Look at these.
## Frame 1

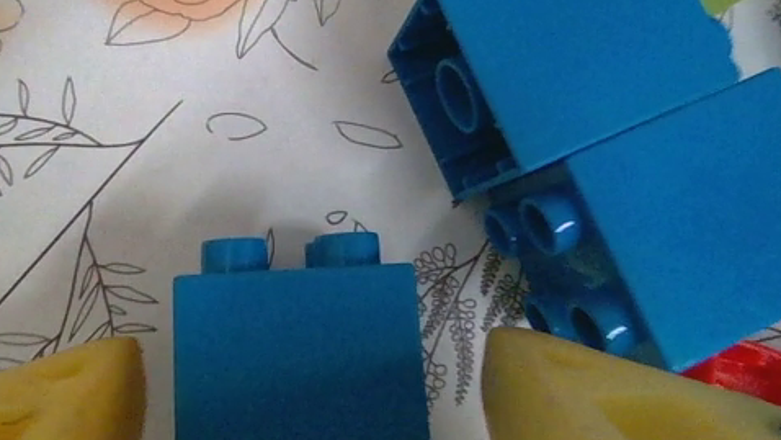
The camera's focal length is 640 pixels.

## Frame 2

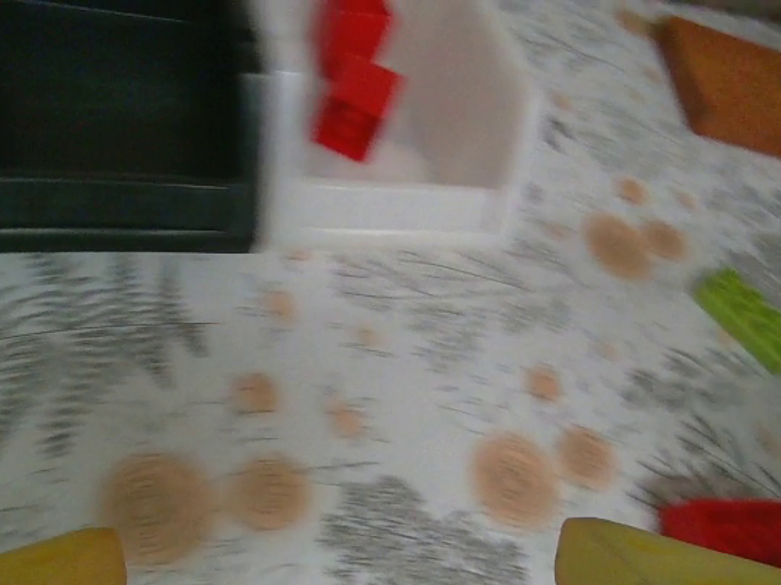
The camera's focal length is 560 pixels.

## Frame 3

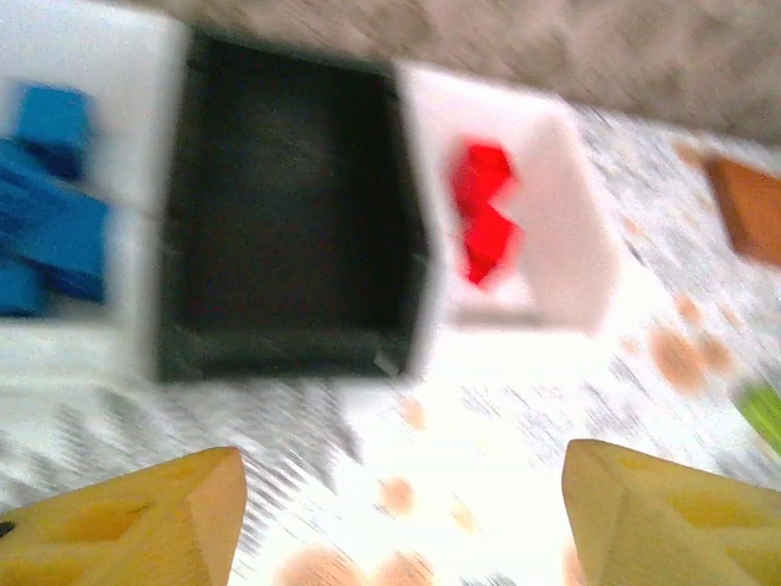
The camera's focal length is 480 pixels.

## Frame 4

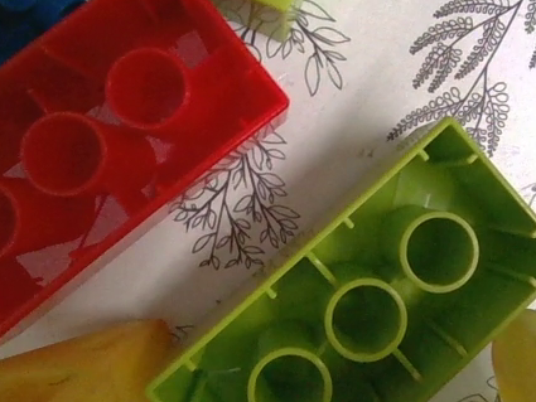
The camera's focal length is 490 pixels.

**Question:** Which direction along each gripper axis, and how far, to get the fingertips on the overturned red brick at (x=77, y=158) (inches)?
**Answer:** left 1.6 inches; up 1.5 inches; forward 0.0 inches

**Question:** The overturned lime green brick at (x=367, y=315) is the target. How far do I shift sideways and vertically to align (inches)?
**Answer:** right 0.3 inches; up 0.2 inches

